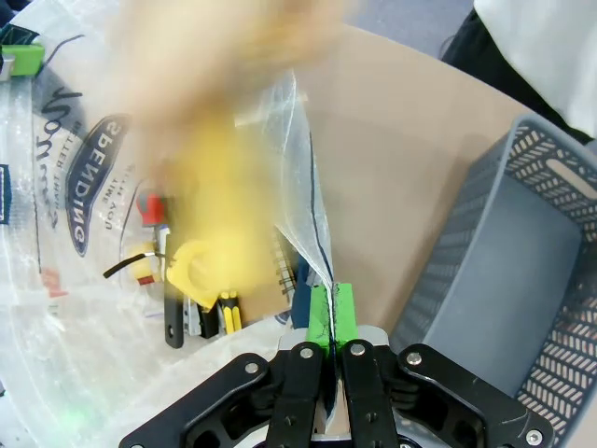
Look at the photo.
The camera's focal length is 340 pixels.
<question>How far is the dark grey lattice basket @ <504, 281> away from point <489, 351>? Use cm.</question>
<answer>8.5 centimeters</answer>
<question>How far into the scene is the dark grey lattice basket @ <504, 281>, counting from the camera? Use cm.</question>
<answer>35.3 centimeters</answer>
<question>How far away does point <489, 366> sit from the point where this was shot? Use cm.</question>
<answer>33.7 centimeters</answer>
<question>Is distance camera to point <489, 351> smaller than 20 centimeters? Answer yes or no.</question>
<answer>no</answer>
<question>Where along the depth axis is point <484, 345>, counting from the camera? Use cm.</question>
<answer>34.1 centimeters</answer>
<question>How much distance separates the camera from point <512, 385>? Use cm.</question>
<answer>33.0 centimeters</answer>
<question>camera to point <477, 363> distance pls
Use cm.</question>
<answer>33.9 centimeters</answer>
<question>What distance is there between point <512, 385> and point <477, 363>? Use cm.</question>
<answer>6.6 centimeters</answer>
